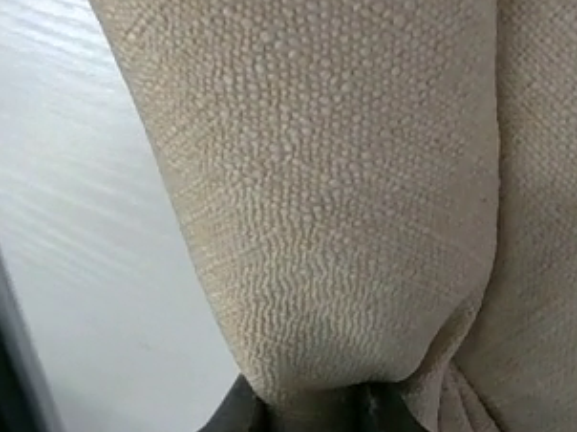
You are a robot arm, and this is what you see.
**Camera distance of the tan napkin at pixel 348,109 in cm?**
9.8 centimetres

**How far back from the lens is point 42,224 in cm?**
19.4 centimetres

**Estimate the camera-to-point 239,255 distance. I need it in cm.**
11.3 centimetres

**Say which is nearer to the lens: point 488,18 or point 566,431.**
point 488,18

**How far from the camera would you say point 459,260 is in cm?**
11.4 centimetres

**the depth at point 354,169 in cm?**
10.2 centimetres

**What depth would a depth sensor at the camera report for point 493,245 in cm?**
11.8 centimetres

